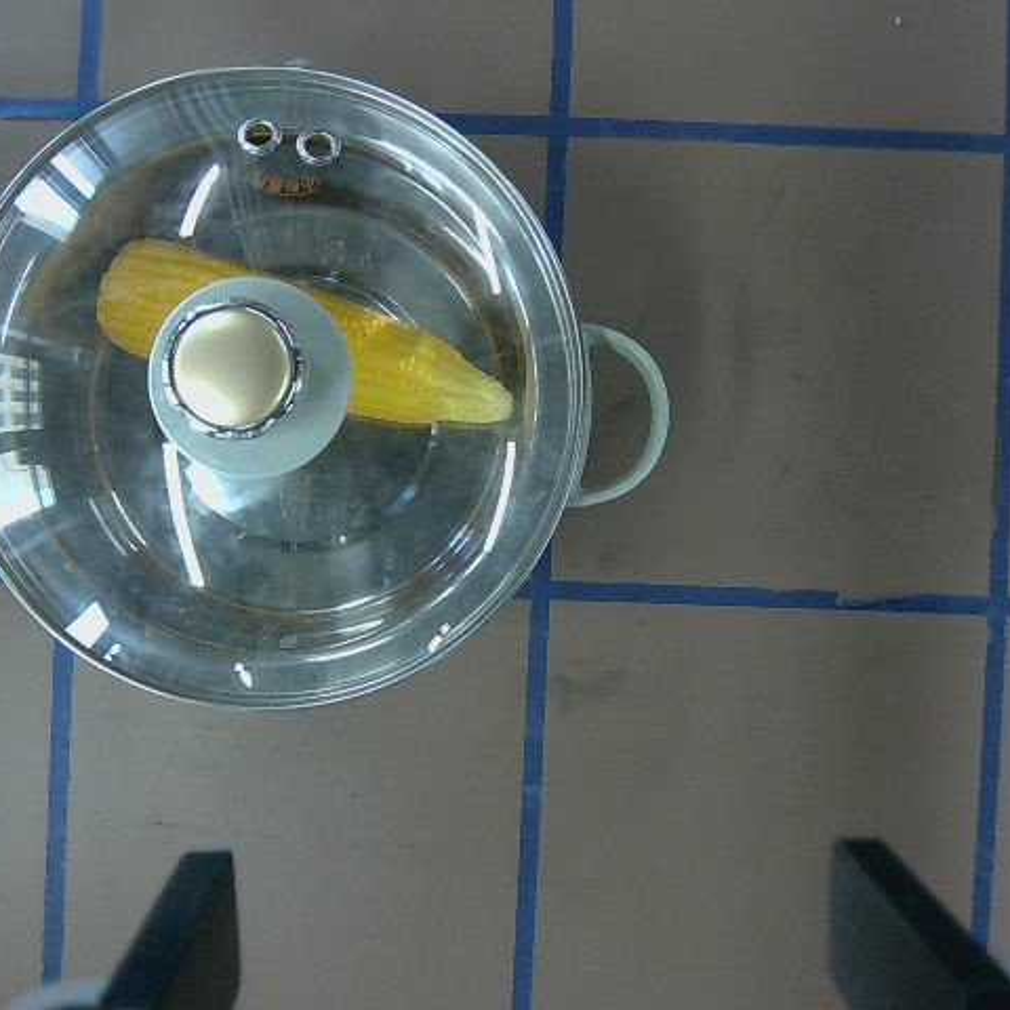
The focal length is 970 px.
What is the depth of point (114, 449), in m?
0.439
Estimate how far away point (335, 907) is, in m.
0.503
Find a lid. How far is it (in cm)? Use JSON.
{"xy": [230, 369], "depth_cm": 30.5}
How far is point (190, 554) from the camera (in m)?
0.444
